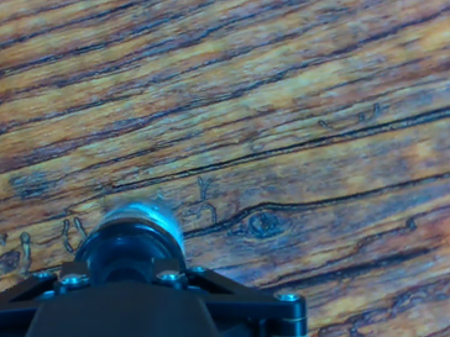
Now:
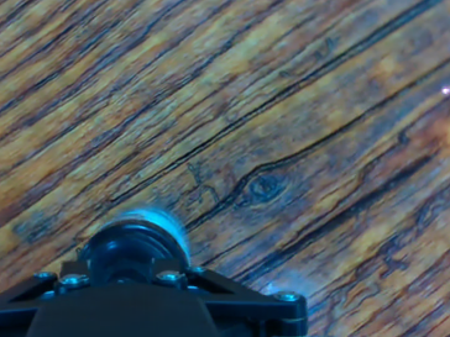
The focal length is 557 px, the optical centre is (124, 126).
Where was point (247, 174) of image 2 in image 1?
[252, 207]
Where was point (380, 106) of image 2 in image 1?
[400, 186]
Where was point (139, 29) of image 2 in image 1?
[198, 29]
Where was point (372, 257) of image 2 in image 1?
[339, 323]
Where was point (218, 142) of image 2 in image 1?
[235, 167]
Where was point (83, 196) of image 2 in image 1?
[87, 173]
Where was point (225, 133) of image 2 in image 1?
[245, 161]
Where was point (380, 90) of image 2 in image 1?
[406, 171]
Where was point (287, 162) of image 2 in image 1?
[294, 208]
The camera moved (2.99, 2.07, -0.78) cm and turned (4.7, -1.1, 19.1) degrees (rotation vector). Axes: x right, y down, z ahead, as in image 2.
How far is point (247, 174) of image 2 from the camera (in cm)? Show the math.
In image 1: (252, 207)
Lens distortion: small
Without the rotation = (252, 207) rotated by (-4.7, 1.1, -19.1) degrees = (292, 205)
Parallax in x = 292 - 247 = 45 px
Pixels from centre = 292 - 124 = 168 px
Depth = (focal length * move right - pixels from centre * move ahead) / parallax = (557 * 2.99 - 168 * (-0.78)) / 45 = (1665.43 - (-131.04)) / 45 = 1796.47 / 45 = 39.9 cm
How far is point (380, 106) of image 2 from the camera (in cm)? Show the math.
In image 1: (400, 186)
Lens distortion: small
Without the rotation = (400, 186) rotated by (-4.7, 1.1, -19.1) degrees = (427, 135)
Parallax in x = 427 - 380 = 47 px
Pixels from centre = 427 - 124 = 303 px
Depth = (focal length * move right - pixels from centre * move ahead) / parallax = (557 * 2.99 - 303 * (-0.78)) / 47 = (1665.43 - (-236.34)) / 47 = 1901.77 / 47 = 40.5 cm
